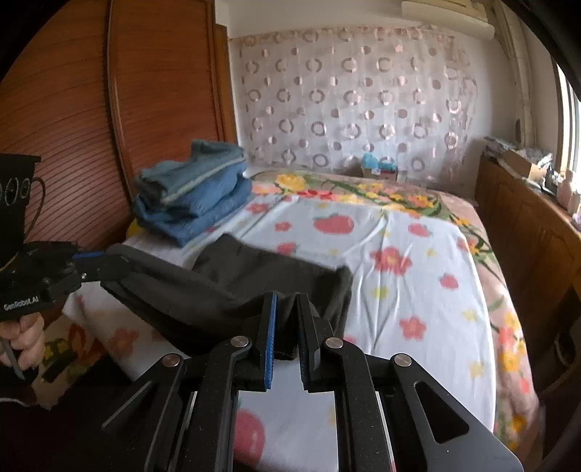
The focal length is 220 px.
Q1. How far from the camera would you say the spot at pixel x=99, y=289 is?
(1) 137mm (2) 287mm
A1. (2)

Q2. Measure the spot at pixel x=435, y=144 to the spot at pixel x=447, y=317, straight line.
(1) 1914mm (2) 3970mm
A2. (1)

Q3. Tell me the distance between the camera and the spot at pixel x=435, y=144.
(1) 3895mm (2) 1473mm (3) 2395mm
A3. (2)

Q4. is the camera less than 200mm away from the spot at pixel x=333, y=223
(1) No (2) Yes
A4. (1)

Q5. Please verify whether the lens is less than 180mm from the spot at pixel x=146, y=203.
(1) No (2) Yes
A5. (1)

